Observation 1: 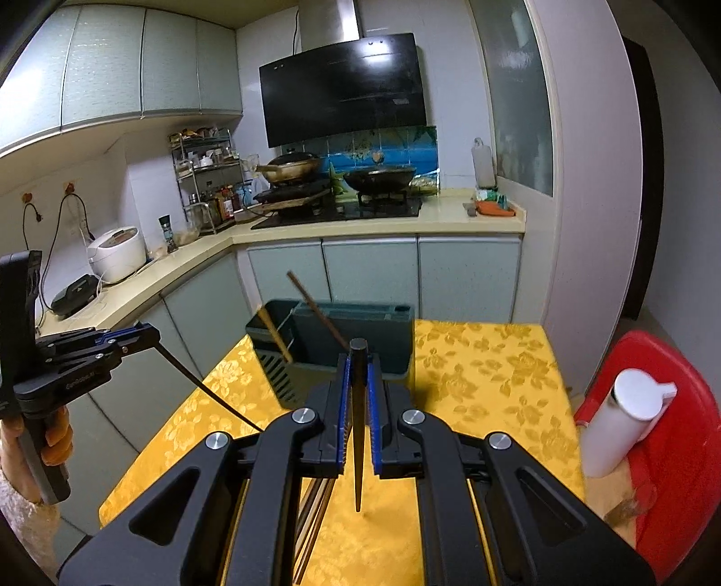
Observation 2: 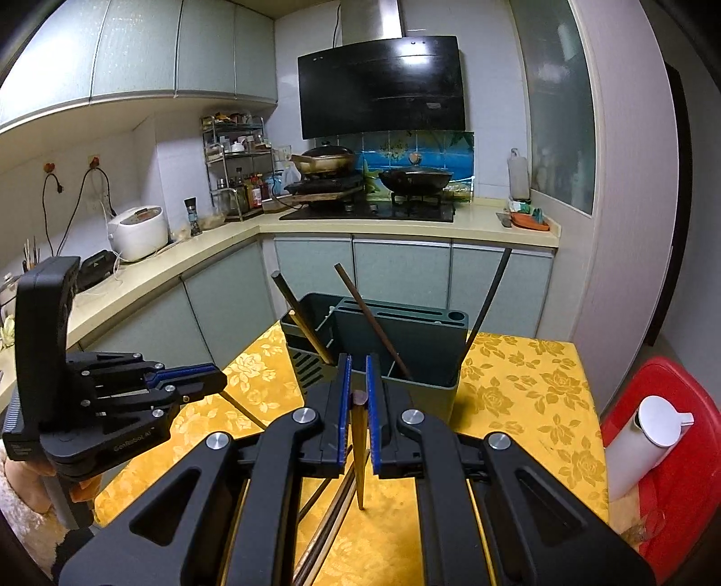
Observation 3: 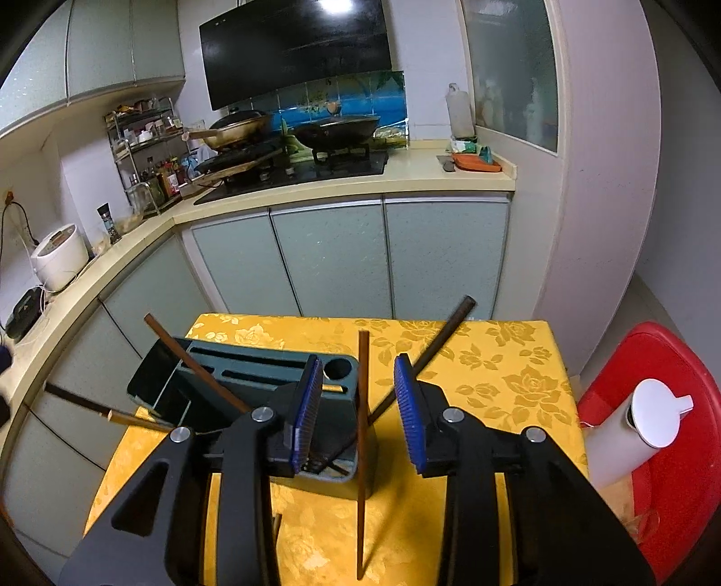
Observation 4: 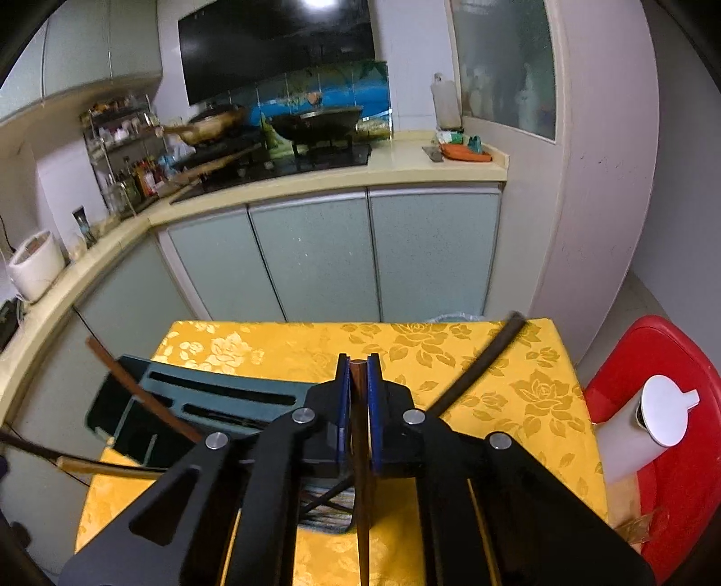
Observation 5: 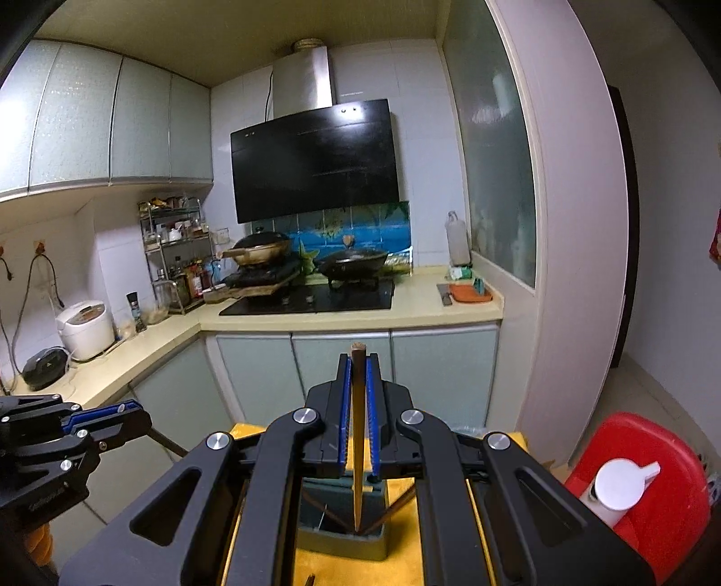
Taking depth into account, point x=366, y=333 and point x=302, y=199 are 744 mm apart.
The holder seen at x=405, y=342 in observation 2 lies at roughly 314 mm from the camera.
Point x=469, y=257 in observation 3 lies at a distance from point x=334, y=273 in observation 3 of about 462 mm.
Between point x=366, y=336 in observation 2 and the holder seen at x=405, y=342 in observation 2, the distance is 48 mm.
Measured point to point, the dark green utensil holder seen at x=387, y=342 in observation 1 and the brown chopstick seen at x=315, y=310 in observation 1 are 96 mm apart.
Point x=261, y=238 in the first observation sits 1113 mm from the camera.
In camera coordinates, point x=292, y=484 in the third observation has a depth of 230 mm.
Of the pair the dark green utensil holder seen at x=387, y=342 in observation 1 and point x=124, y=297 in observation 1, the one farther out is point x=124, y=297 in observation 1.
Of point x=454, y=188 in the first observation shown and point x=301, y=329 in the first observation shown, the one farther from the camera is point x=454, y=188 in the first observation shown.
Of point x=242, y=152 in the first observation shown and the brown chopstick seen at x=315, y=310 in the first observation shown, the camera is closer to the brown chopstick seen at x=315, y=310 in the first observation shown.
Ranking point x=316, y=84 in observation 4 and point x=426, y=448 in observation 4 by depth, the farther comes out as point x=316, y=84 in observation 4.
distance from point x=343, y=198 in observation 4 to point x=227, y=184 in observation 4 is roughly 437 mm
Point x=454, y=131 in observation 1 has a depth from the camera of 1185 mm.
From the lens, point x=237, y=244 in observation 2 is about 1051 mm away.
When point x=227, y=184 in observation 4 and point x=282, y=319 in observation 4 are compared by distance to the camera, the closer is point x=227, y=184 in observation 4.
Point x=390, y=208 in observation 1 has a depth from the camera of 1139 mm.
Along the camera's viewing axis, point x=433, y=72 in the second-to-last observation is 870 mm out.
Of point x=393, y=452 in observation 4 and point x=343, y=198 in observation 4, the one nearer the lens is point x=393, y=452 in observation 4.
